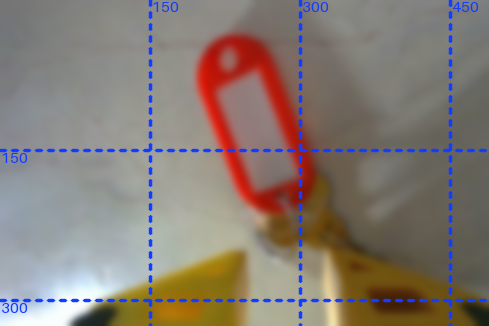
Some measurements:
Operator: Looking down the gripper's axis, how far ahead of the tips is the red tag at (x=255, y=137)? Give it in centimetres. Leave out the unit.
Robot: 1.8
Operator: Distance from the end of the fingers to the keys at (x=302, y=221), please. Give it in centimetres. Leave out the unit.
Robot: 1.3
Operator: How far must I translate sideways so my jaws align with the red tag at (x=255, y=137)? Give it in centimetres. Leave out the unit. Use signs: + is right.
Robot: -0.8
